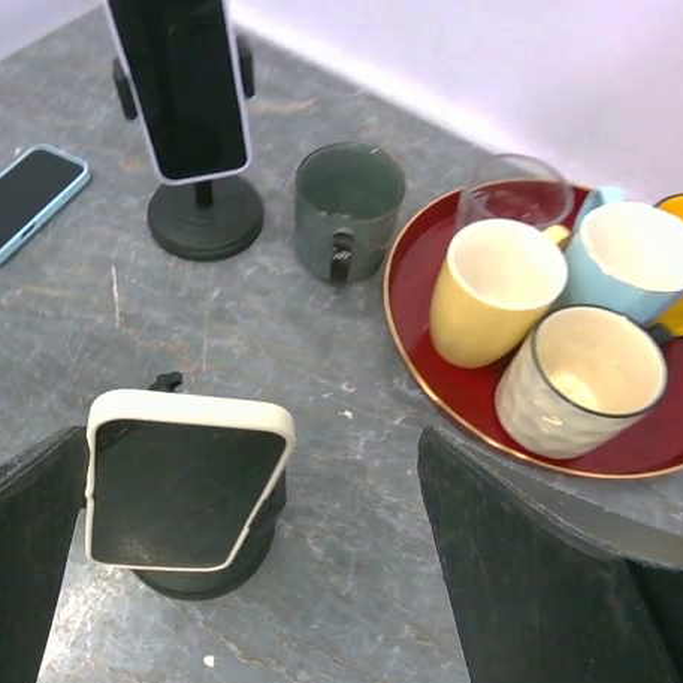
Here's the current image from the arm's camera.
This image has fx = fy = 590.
To measure how far the grey mug is from the gripper, holding the tape's zero end at the gripper, which way would the tape run as seen from the camera, left or right?
A: left B: right
Answer: B
If the arm jogs its gripper a bit to the right in the camera image, does that move it away from or toward the grey mug?
A: away from B: toward
Answer: B
Want the black phone stand at x=209, y=223 closer to the image centre? Push it from which side, left or right?
A: right B: left
Answer: B
